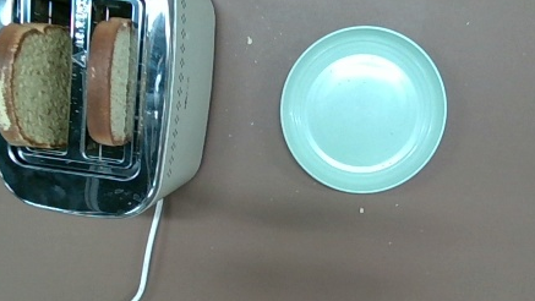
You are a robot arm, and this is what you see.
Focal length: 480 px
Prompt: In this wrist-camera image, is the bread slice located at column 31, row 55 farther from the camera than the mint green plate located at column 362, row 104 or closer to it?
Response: closer

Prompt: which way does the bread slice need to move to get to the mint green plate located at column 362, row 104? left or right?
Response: right

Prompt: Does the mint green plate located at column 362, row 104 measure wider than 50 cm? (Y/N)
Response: N

